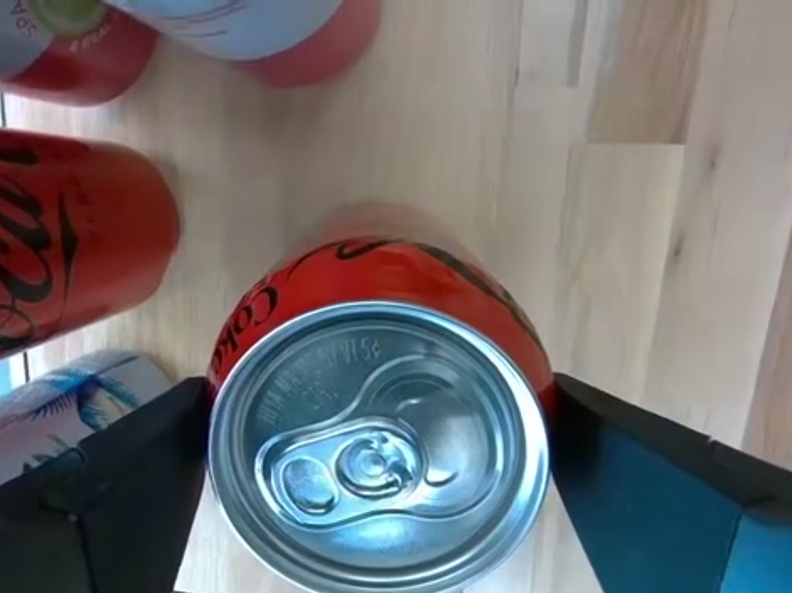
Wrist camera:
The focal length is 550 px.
Compared with the can located at (59, 51), which side edge of the frame is the canned beverage located at (381, 373) closer to, right or left? Answer: Right.
If the arm must approach the canned beverage located at (381, 373) from the side without crossing over the can located at (59, 51) in the image, should it come from the right or left? Answer: Right.
If the gripper always grabs whichever remaining object is closest to the camera, would it grab the can located at (59, 51) later than the canned beverage located at (381, 373)? Answer: Yes.
If a background remover erased everything farther away than the nearer of the can located at (59, 51) and the canned beverage located at (381, 373), would the can located at (59, 51) be erased? Answer: Yes.
